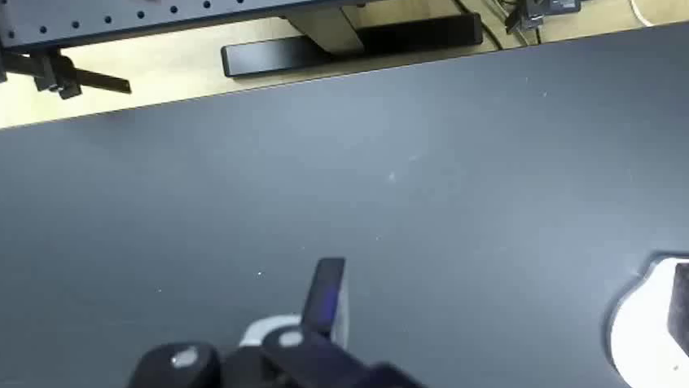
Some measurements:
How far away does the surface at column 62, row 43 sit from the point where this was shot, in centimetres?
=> 57.1 centimetres or so.
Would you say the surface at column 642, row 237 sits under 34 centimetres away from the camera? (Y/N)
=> N.
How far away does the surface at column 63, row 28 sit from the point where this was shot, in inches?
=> It's roughly 22.0 inches from the lens.
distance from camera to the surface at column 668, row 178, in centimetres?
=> It's 64.7 centimetres away.
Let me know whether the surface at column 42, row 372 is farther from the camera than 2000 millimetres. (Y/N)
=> N.
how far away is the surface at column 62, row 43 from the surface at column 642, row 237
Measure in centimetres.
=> 62.9 centimetres or so.
